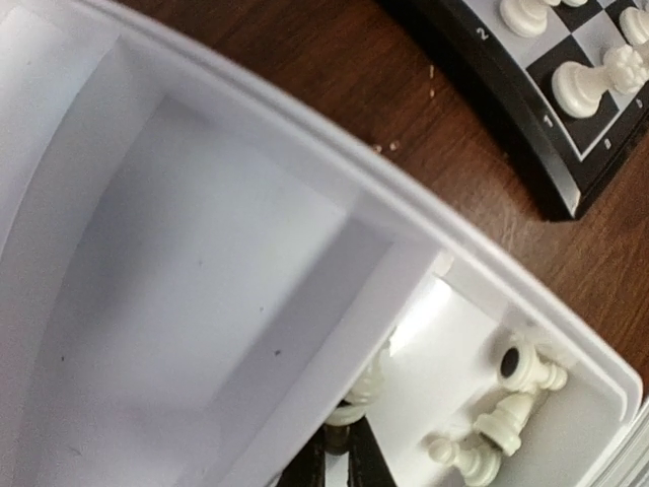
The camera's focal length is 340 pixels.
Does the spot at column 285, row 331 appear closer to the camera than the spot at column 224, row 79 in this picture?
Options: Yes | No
No
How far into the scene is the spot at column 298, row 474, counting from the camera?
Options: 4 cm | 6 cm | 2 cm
6 cm
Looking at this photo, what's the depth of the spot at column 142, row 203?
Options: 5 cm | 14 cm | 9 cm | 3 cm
9 cm
